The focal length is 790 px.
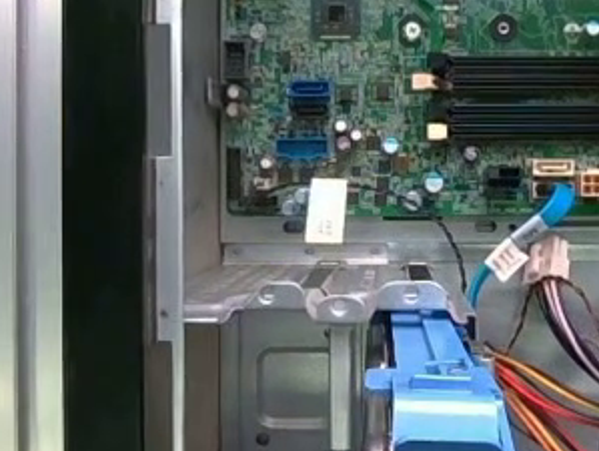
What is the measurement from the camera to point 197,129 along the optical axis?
0.312 metres

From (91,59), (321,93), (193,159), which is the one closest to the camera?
(91,59)

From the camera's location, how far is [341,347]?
204mm

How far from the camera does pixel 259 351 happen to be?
36.1 cm

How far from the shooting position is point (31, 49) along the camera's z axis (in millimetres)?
371

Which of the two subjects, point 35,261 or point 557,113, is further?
point 35,261

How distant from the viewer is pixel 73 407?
0.193 m

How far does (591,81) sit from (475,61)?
49 millimetres

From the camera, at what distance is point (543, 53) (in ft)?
1.068

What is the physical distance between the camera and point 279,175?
0.340 m

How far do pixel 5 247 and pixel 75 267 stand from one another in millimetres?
203

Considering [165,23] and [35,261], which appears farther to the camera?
[35,261]

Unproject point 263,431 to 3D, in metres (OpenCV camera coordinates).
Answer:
(-0.015, 0.092, 0.362)

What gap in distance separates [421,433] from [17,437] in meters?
0.308

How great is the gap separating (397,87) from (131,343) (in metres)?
0.185

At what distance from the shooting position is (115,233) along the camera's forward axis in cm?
19.0

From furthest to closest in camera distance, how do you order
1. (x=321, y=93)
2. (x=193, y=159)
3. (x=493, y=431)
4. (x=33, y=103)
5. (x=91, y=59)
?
(x=33, y=103)
(x=321, y=93)
(x=193, y=159)
(x=91, y=59)
(x=493, y=431)

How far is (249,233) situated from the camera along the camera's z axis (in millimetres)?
347

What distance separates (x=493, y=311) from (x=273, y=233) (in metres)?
0.102

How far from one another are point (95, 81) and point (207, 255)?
0.478 feet

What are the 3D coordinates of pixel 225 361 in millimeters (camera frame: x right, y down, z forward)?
(-32, 60, 363)

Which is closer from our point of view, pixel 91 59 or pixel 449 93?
pixel 91 59

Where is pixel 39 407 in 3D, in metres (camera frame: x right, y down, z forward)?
(-0.118, 0.083, 0.380)
